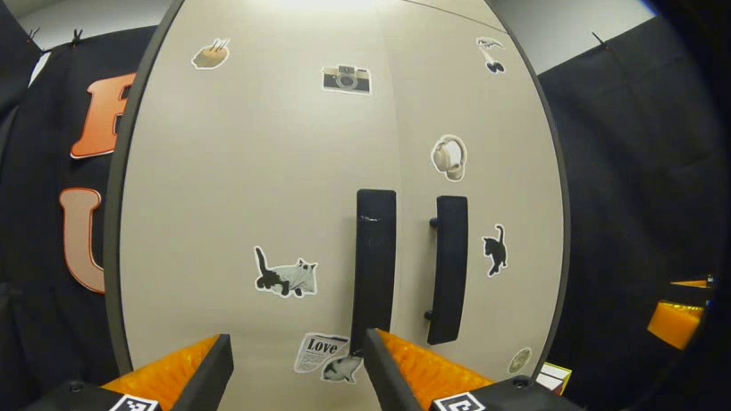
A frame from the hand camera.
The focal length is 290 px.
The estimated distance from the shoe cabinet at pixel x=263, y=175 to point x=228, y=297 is 11.5cm.
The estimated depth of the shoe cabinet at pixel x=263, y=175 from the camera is 21.5cm.
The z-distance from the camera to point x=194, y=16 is 22.4cm.
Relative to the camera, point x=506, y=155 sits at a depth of 28.6cm.
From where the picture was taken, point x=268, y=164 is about 21.8cm away.
